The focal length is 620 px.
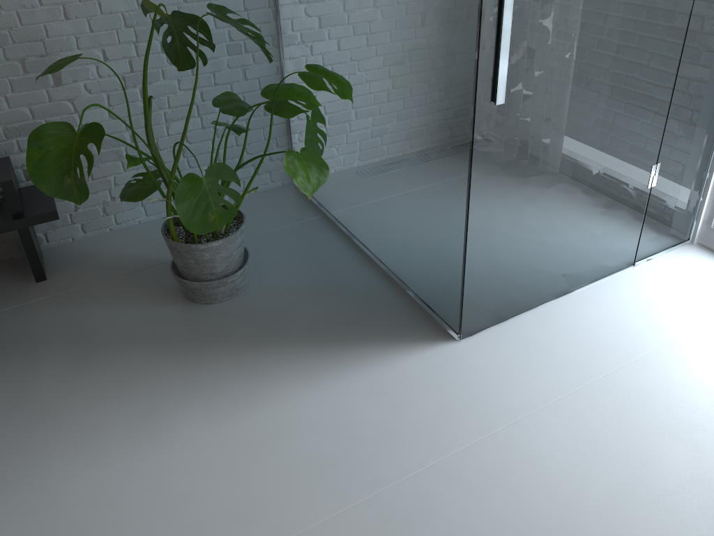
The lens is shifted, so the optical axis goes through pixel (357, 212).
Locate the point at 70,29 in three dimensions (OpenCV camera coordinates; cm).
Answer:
(-110, -71, 238)

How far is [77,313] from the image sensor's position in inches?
89.8

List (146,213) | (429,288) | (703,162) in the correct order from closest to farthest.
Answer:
(429,288), (703,162), (146,213)

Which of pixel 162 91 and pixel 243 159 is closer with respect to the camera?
pixel 162 91

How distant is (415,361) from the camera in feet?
6.58

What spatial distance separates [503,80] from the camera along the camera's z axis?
1.66 m

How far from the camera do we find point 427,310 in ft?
7.28

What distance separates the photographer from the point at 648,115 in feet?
6.76

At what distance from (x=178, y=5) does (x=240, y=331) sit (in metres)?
1.36

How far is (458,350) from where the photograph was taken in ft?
6.70

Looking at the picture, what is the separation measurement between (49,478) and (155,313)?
27.5 inches

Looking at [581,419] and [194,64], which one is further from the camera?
[194,64]

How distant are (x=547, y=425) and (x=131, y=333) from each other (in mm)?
1412

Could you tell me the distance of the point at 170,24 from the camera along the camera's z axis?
2.14 meters

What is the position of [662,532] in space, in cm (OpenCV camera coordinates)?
(73, 76, 147)

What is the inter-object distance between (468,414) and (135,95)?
72.5 inches

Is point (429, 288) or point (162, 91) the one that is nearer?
point (429, 288)

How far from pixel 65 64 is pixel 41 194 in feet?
2.69

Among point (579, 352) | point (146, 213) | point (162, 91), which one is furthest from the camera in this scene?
point (146, 213)

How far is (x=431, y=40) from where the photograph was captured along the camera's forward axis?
1.76 m

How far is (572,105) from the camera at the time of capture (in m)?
1.86

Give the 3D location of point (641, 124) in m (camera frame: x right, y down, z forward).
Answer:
(0.95, -0.30, 2.06)

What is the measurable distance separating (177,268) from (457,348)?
106cm
